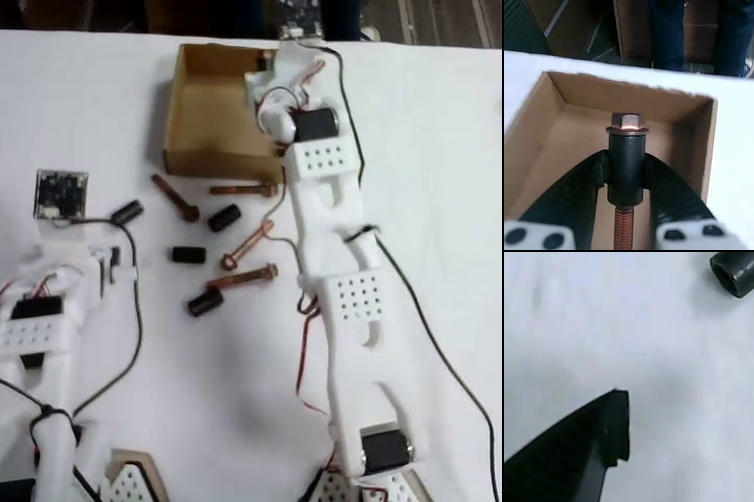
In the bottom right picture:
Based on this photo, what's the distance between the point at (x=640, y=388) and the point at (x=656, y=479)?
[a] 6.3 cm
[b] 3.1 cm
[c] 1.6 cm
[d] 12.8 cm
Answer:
[b] 3.1 cm
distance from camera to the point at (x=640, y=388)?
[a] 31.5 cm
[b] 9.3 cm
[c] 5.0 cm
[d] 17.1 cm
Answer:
[d] 17.1 cm
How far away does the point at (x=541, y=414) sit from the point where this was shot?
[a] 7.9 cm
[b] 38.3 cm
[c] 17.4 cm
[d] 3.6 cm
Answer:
[c] 17.4 cm
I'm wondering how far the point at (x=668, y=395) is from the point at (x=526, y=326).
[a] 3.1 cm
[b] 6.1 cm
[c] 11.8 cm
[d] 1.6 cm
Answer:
[b] 6.1 cm
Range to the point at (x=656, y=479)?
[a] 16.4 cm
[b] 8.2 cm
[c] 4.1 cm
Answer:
[a] 16.4 cm
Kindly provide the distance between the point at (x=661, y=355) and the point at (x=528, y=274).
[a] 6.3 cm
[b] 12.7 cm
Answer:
[a] 6.3 cm
